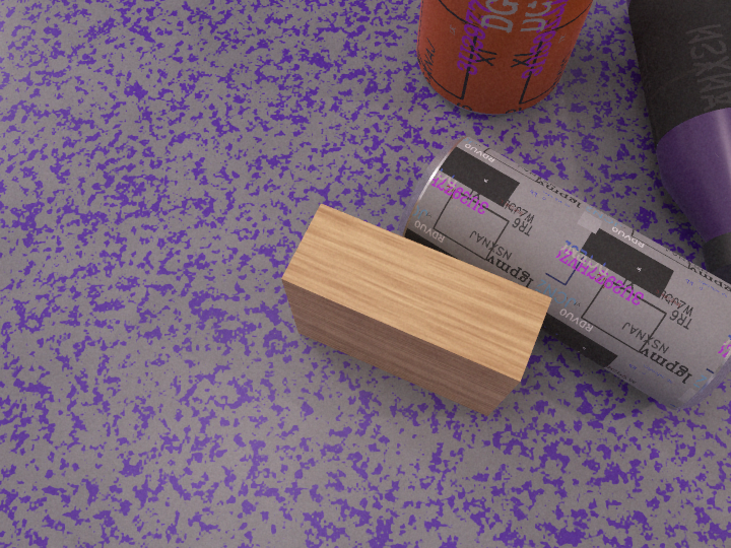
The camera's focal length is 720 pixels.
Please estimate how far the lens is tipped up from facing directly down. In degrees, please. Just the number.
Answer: 21
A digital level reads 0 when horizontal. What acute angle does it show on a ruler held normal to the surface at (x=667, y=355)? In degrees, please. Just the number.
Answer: 45
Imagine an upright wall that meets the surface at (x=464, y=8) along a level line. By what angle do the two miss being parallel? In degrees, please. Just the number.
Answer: 0
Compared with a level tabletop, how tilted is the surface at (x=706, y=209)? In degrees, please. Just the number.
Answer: 68
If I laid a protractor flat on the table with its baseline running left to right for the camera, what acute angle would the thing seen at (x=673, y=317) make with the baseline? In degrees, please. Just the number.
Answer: 34
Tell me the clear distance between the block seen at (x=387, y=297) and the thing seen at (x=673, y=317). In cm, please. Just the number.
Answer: 0.6
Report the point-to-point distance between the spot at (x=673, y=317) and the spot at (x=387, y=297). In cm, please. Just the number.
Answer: 10.5
